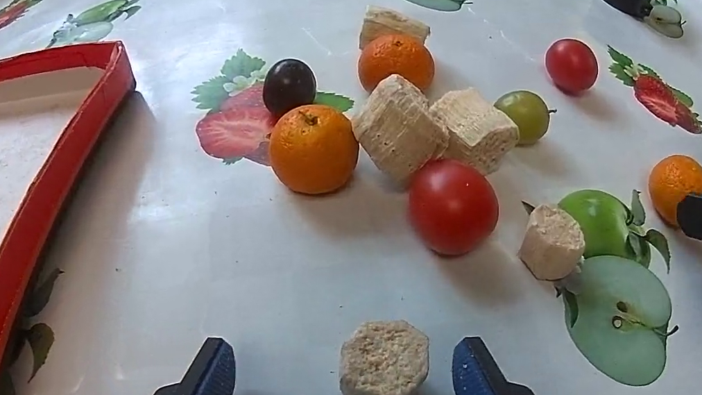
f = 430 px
* **the small red tomato at (454,203) aperture needed:** 3 centimetres
